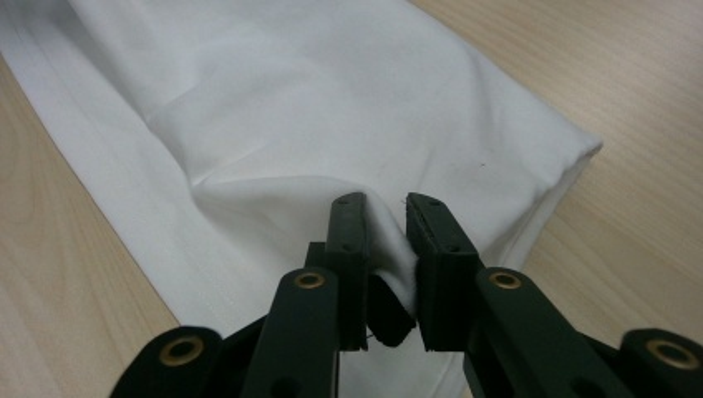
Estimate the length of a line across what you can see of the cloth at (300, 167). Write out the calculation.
Physical size ≈ 24.6 cm
Edges: (72, 167), (582, 167)
Apparent size = 582 - 72 = 510 px
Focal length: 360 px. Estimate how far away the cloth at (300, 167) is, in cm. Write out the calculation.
Depth = focal length × physical size / apparent size = 360 × 24.6 / 510 = 17.4 cm
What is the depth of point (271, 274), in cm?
13.5
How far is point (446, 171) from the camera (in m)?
0.17
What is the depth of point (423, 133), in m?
0.18
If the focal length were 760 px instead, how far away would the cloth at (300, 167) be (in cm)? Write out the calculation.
Depth = focal length × physical size / apparent size = 760 × 24.6 / 510 = 36.7 cm
